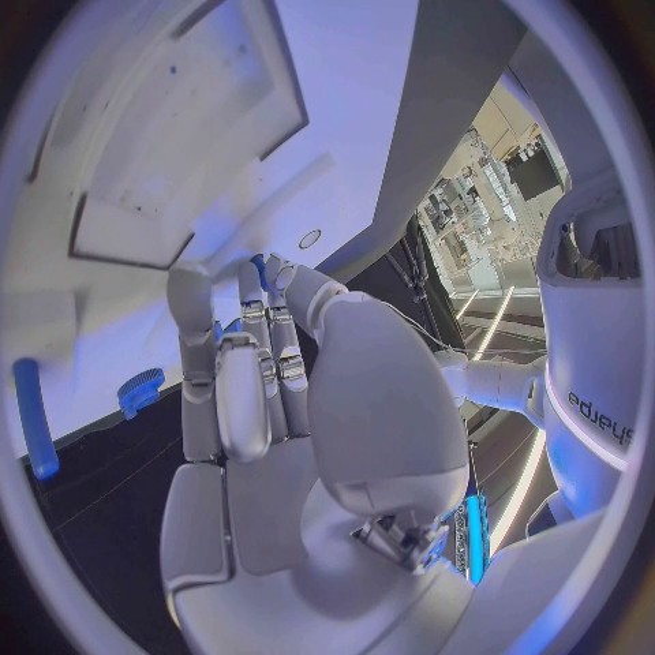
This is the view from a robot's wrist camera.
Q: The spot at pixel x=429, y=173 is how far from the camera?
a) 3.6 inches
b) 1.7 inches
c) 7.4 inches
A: c)
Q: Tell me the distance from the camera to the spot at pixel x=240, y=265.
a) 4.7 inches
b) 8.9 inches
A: a)
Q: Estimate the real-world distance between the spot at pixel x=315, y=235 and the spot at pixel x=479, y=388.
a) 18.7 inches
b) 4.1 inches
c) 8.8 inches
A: a)
